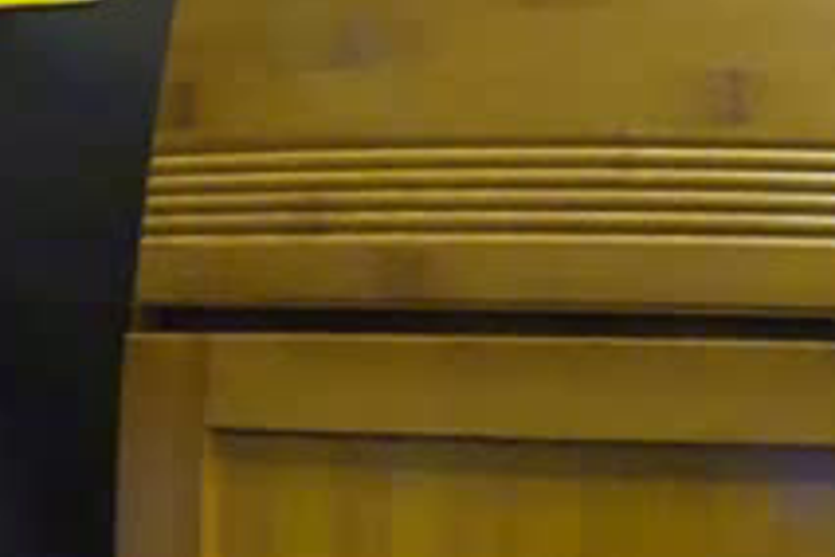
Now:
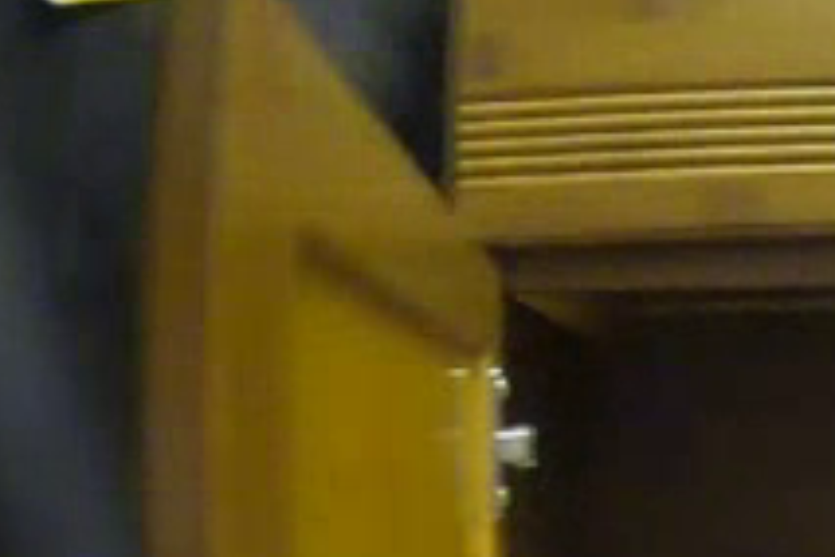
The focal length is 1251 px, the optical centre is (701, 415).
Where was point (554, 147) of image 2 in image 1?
[237, 204]
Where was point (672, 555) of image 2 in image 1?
out of view
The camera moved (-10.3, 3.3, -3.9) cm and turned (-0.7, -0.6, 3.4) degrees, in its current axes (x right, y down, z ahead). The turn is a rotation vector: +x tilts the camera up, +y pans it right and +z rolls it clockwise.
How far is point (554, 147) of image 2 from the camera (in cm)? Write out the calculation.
In image 1: (237, 204)
Lens distortion: too large to triangulate
Depth: about 43.4 cm
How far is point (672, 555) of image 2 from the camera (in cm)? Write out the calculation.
In image 1: out of view, so can't triangulate
Depth: about 81.0 cm
